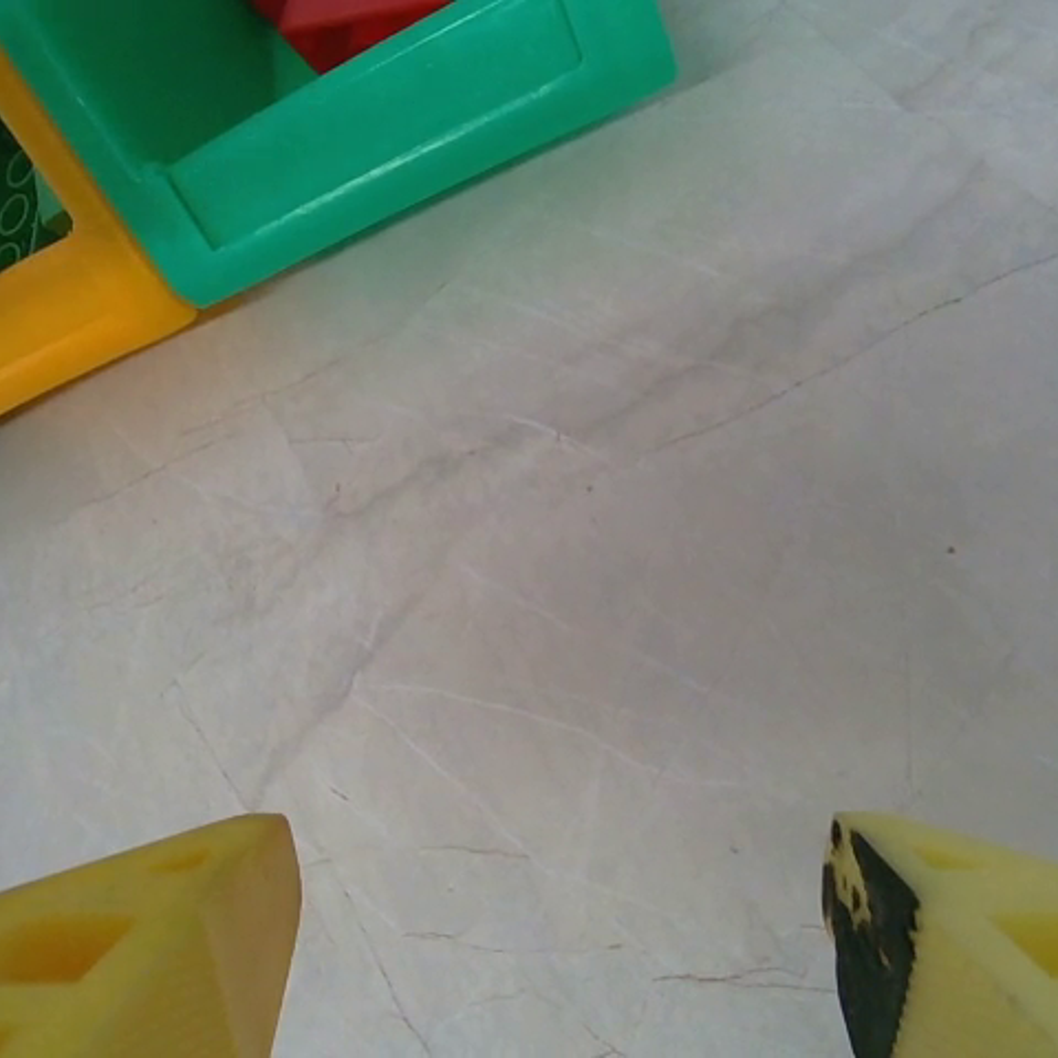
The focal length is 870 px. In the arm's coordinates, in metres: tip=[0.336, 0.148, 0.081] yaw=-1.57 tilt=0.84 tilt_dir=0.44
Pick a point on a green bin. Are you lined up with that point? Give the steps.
Green bin: at (338, 122)
Spot straight below the gripper: (724, 826)
Gap right in the picture ≈ -0.053 m
Gap up in the picture ≈ 0.130 m
Picture right, in the arm's axes = (cos(yaw), sin(yaw)) = (cos(-1.57), sin(-1.57)) = (0.001, -1.000)
Picture up, in the arm's axes = (-sin(yaw), cos(yaw)) = (1.000, 0.001)
Move = gap right · picture right + gap up · picture up = -0.053 · (0.001, -1.000) + 0.130 · (1.000, 0.001) = (0.130, 0.053) m
Target = tip + move = (0.336, 0.148) + (0.130, 0.053) = (0.466, 0.201) m
Distance to move = √(0.130² + 0.053²) = 0.140 m
Lined up (within 0.02 m)? 0.140 ≥ 0.02, so no
